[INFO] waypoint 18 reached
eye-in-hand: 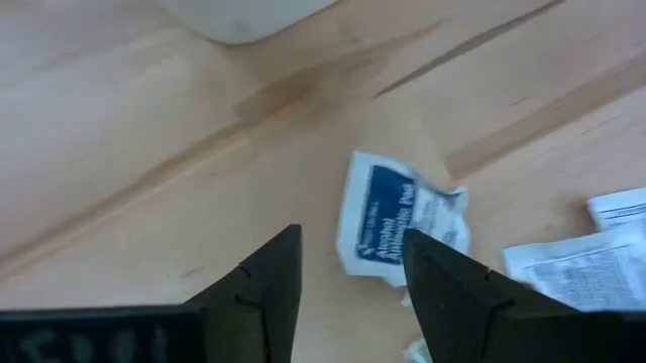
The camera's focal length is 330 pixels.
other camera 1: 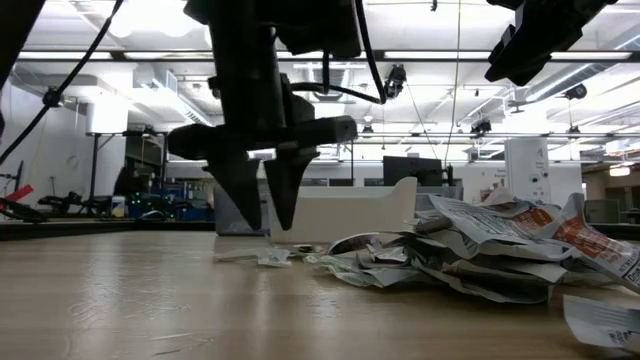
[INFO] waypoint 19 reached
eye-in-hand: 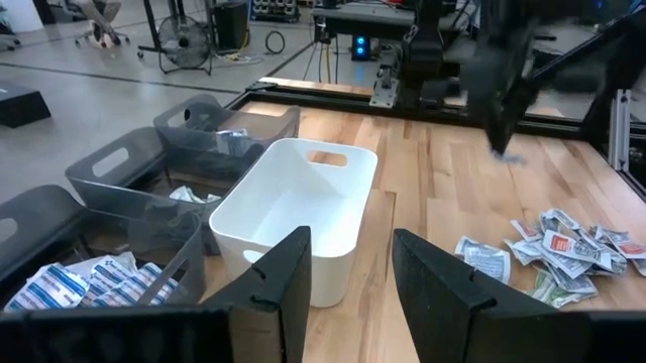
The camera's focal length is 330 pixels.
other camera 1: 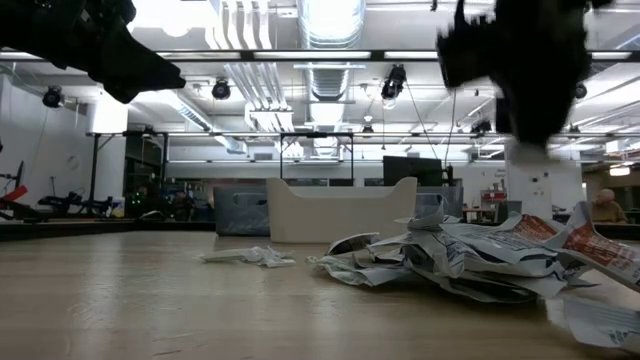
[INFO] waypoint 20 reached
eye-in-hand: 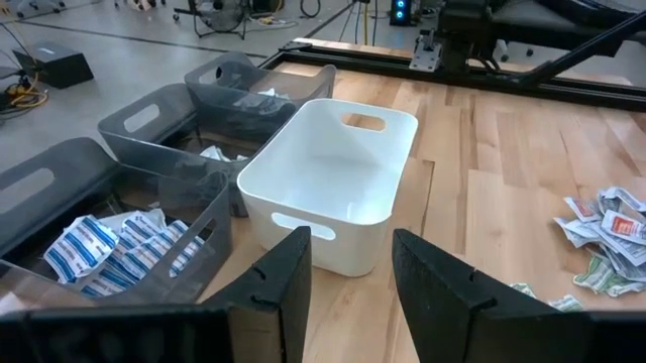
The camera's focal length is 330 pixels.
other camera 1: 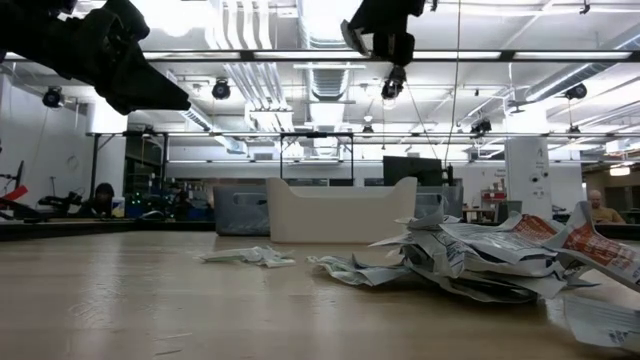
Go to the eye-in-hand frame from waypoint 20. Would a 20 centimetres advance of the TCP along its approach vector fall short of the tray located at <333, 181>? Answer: Yep
